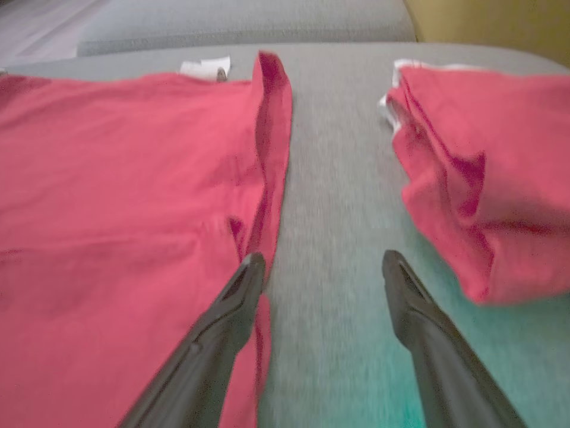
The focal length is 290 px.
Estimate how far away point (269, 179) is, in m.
0.152
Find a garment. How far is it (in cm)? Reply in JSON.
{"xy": [549, 159], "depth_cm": 10.4}
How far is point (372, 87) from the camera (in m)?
0.215
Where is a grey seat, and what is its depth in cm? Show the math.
Position in the image: (138, 24)
Edge pixels: (85, 28), (408, 14)
Apparent size = √((408 − 85)² + (28 − 14)²) = 323 px
Real size ≈ 50.2 cm
Distance = focal length × real size / apparent size = 290 × 50.2 / 323 = 45.1 cm
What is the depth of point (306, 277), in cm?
12.3
